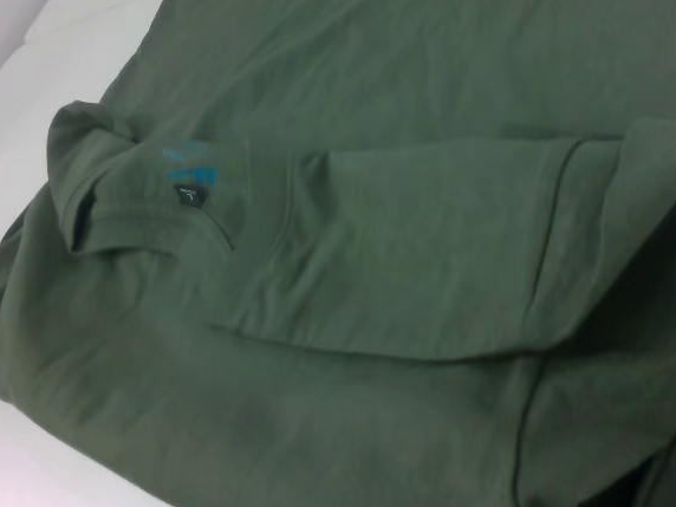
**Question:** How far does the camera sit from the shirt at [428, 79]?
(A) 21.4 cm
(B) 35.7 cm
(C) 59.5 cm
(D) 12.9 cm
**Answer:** (B) 35.7 cm

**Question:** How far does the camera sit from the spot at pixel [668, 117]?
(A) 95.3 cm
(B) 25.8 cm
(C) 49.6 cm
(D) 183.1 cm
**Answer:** (B) 25.8 cm

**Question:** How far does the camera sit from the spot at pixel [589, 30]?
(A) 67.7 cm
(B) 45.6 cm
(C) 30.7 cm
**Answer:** (C) 30.7 cm

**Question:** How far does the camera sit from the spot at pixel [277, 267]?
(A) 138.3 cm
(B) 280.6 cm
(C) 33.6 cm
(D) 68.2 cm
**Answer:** (C) 33.6 cm

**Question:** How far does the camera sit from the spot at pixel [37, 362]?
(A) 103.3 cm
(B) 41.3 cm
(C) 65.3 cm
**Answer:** (B) 41.3 cm

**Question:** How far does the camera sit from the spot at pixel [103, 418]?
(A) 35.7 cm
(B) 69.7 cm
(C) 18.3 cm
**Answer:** (A) 35.7 cm

